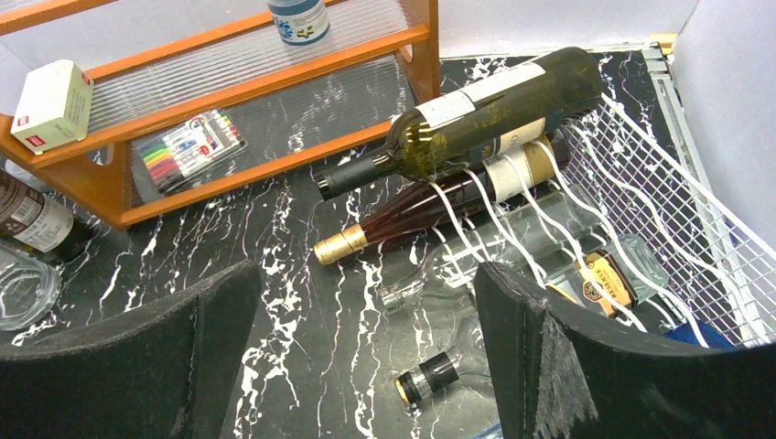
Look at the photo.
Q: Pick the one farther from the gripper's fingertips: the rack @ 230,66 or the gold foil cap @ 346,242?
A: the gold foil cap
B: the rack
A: B: the rack
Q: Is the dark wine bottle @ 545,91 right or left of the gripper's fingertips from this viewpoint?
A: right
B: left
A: A: right
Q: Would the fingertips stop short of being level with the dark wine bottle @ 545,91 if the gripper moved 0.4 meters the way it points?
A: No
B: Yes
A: A: No
